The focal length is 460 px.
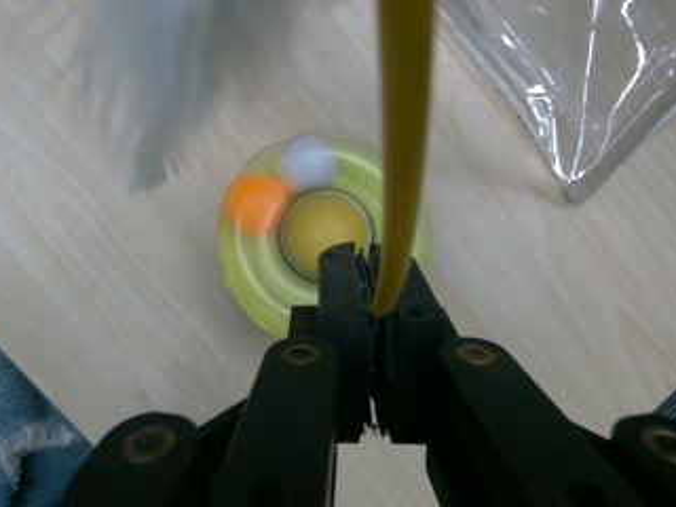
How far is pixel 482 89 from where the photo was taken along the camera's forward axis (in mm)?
245

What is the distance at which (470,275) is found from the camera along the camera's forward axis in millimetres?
247

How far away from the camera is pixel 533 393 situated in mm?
63

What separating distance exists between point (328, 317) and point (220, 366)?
6.39 inches

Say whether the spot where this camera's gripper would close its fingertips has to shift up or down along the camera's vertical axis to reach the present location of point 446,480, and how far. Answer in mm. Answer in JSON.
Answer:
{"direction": "down", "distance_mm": 29}

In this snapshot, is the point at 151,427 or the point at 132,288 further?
the point at 132,288

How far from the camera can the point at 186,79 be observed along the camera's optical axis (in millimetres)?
221

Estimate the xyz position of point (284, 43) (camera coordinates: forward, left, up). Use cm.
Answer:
(22.8, 2.7, 10.5)

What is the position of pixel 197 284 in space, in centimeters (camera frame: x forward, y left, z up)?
(22.5, 6.9, -1.5)

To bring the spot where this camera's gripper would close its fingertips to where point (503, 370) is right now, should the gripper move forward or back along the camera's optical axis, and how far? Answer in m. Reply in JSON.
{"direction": "back", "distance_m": 0.043}

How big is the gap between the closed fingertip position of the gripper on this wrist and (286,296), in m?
0.059

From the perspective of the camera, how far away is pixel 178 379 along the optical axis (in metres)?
0.225

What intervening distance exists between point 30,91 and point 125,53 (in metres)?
0.048

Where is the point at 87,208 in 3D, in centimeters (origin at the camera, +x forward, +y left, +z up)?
(21.6, 12.0, 2.2)

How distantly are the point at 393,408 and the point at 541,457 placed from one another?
3.4cm

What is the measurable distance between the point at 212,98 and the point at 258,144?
0.032 metres

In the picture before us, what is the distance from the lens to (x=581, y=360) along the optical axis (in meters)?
0.258

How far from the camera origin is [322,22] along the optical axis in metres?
0.230

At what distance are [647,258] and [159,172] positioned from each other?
0.881ft

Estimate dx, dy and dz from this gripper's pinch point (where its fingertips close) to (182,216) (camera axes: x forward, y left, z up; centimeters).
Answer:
(11.0, 8.1, 2.5)

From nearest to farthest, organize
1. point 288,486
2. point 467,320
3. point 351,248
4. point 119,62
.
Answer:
point 288,486
point 351,248
point 119,62
point 467,320

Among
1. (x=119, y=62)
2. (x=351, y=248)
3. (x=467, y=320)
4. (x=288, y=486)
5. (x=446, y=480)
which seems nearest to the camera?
(x=288, y=486)

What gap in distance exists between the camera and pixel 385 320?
87mm

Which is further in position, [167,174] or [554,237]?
[554,237]

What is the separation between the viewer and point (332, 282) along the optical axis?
96mm

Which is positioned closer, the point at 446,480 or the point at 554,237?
the point at 446,480

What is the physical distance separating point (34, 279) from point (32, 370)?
0.044 m
